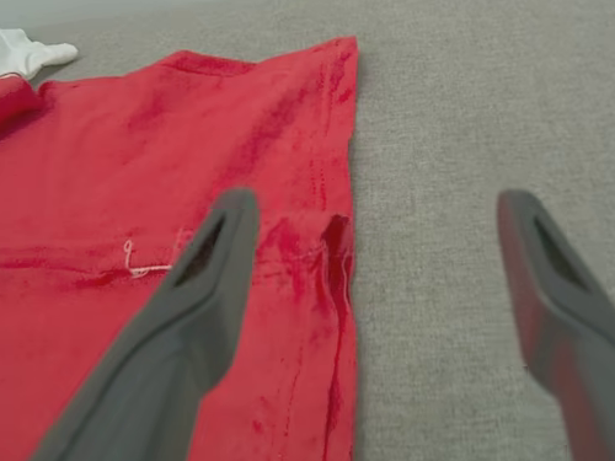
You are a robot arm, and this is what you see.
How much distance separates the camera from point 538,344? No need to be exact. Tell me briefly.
Point 538,344 sits about 8 cm away.
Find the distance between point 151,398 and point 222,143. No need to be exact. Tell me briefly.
Looks like 23 cm.
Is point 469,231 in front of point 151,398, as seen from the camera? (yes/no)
no
